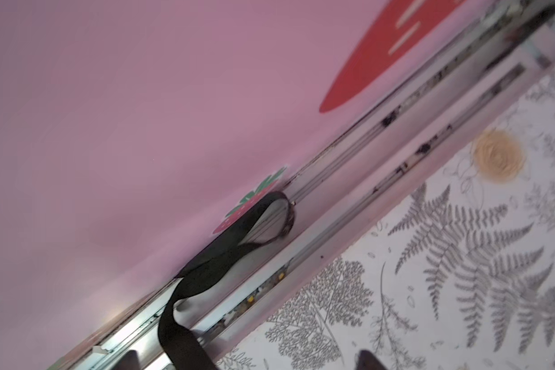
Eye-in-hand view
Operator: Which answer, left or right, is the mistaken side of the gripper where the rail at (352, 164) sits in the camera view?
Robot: left
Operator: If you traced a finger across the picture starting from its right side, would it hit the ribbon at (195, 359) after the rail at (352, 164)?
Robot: yes
